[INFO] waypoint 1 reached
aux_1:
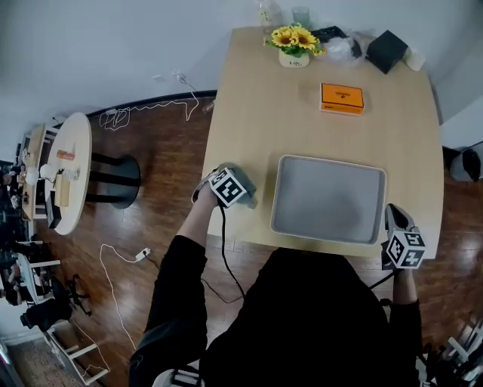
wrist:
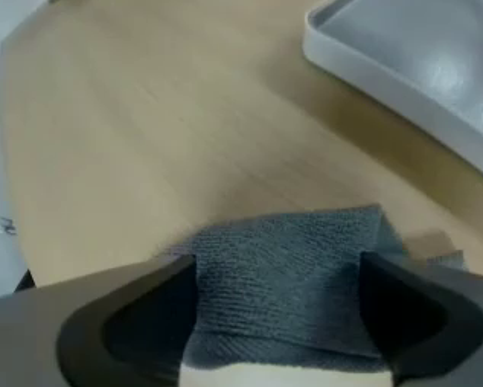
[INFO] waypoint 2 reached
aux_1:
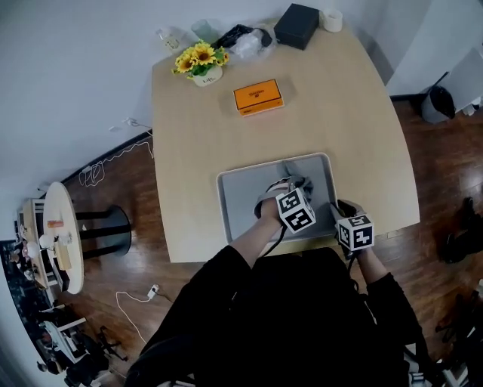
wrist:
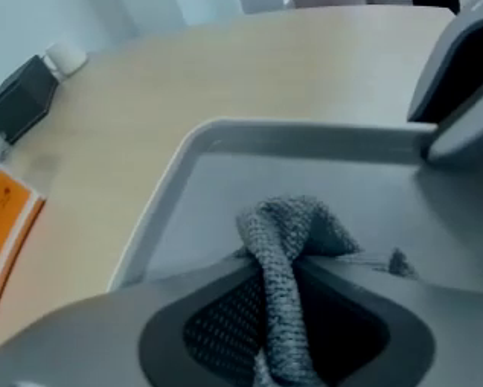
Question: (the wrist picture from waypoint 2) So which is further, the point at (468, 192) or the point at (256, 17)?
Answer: the point at (256, 17)

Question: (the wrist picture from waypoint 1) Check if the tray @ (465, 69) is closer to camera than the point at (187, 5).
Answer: yes

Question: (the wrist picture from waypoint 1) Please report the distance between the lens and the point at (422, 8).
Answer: roughly 14.0 centimetres

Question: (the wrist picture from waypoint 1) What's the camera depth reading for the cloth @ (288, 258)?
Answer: roughly 10.8 centimetres

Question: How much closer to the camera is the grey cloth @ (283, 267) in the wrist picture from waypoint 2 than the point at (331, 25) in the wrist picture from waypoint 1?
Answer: 4.9 centimetres

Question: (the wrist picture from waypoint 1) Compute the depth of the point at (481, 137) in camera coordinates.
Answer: roughly 8.8 centimetres

